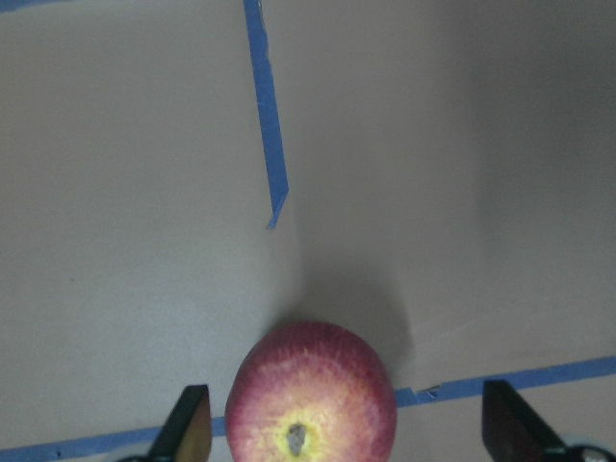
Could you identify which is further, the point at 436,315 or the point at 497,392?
the point at 436,315

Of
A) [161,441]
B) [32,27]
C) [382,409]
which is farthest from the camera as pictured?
[32,27]

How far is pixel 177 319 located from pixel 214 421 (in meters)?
0.058

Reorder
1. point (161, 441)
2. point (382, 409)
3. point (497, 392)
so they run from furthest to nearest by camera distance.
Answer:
point (382, 409), point (497, 392), point (161, 441)

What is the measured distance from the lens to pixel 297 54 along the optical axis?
235mm

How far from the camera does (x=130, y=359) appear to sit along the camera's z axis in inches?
9.37

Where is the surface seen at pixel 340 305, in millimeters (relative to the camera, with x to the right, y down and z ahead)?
(16, 40, 238)

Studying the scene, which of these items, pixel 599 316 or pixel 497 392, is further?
pixel 599 316

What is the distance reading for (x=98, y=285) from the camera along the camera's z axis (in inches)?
9.33

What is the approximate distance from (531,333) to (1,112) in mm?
305

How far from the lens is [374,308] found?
23.8cm

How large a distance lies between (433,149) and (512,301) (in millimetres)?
91

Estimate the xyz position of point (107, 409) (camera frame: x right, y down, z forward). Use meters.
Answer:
(-0.108, 0.095, 0.238)

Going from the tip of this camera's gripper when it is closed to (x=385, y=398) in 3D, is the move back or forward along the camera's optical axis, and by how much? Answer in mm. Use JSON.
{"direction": "forward", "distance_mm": 32}

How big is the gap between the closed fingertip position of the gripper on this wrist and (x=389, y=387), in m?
0.049

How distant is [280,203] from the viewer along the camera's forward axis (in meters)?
0.237

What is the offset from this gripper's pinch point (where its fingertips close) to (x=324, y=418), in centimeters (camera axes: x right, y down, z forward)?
(-0.6, 1.7, 1.8)

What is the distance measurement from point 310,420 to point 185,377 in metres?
0.090

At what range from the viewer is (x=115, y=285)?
237 mm

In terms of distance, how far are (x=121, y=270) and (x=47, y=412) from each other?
8.6cm

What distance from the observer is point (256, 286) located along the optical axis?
0.238 m

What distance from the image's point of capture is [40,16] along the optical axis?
9.22 inches

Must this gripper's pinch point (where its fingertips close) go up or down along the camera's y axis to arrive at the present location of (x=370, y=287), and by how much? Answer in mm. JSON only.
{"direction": "up", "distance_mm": 28}

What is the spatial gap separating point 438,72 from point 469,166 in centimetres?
5.2

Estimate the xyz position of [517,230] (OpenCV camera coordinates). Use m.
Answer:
(0.110, 0.000, 0.238)

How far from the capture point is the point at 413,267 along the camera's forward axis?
0.781 feet

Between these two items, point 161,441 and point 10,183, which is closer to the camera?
point 161,441
